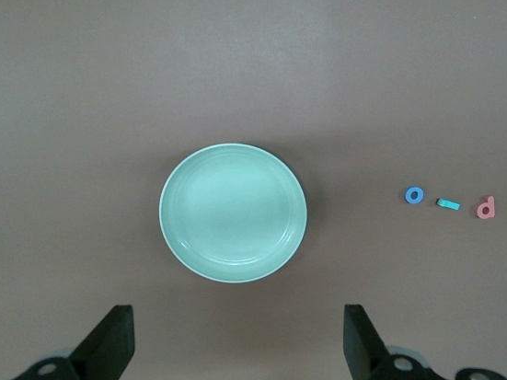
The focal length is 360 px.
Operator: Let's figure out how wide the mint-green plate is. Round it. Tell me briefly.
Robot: That'd be about 20 cm.
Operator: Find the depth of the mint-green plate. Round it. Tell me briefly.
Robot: Around 50 cm.
